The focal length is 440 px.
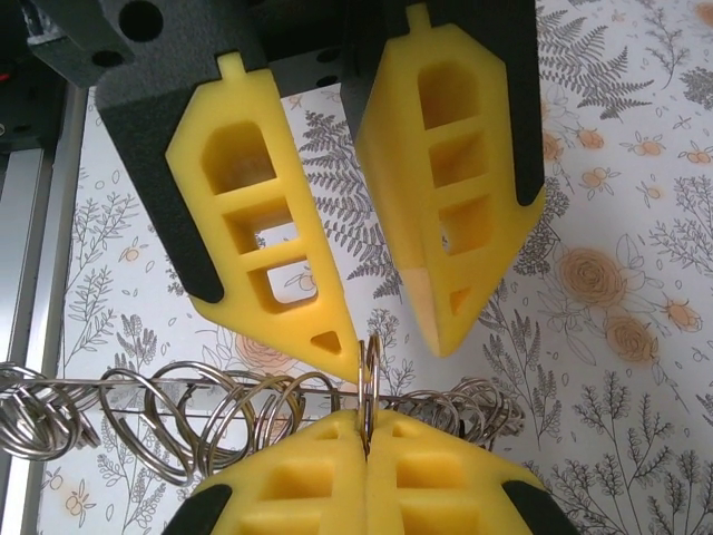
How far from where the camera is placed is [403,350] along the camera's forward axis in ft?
0.79

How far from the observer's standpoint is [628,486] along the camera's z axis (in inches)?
8.32

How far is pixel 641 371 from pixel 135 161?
0.27 metres

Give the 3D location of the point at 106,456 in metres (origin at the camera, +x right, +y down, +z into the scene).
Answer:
(-0.124, 0.092, 0.210)

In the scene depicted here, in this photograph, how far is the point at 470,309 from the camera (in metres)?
0.09

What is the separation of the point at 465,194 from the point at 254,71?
43 mm

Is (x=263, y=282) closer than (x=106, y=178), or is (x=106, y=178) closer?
(x=263, y=282)

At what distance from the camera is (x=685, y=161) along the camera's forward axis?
0.31 m

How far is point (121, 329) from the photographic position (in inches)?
9.46

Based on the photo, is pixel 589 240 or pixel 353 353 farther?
pixel 589 240

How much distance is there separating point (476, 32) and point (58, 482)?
0.25 meters

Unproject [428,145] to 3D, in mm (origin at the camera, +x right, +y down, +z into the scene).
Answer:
(12, -22, 78)

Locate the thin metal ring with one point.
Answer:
(369, 373)

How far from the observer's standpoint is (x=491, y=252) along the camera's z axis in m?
0.09

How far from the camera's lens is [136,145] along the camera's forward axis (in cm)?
6.9

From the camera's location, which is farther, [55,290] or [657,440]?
[55,290]

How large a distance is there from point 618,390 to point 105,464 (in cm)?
26.6

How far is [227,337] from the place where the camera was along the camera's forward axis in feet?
0.79
